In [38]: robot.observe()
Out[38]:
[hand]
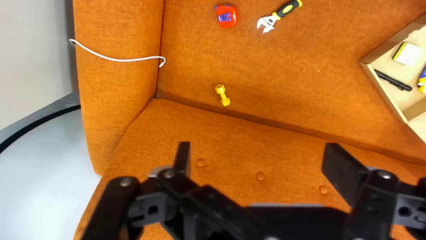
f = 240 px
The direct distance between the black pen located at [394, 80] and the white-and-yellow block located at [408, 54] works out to 3.2 inches.
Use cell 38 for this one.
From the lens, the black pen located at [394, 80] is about 29.1 inches away.
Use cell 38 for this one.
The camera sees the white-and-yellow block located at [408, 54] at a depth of 27.4 inches.
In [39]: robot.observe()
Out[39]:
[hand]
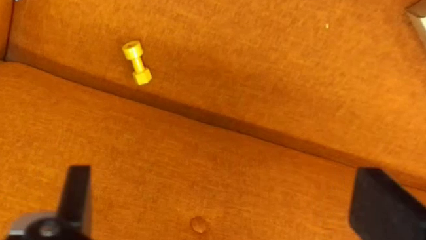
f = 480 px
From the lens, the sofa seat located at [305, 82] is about 33.6 inches away.
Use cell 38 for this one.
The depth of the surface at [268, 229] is 2.9 inches.
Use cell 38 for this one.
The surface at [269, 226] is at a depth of 3.0 inches.
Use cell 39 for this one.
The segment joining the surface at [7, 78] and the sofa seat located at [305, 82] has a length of 19.8 inches.
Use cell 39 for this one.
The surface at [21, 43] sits 32.1 inches from the camera.
